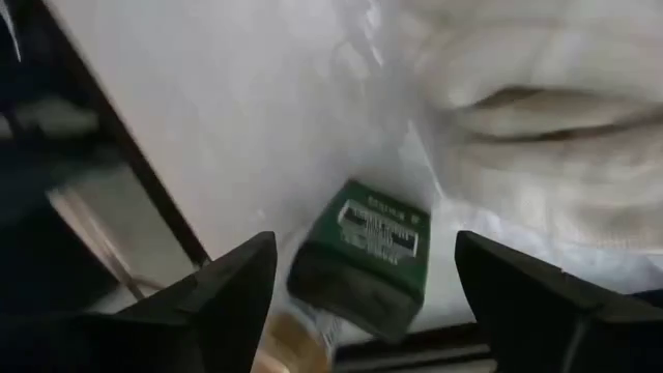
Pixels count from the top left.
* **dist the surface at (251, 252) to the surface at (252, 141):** 0.150 m
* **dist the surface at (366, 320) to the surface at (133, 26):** 0.232 m
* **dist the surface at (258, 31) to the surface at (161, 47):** 0.073 m
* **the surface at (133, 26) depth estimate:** 0.219 m
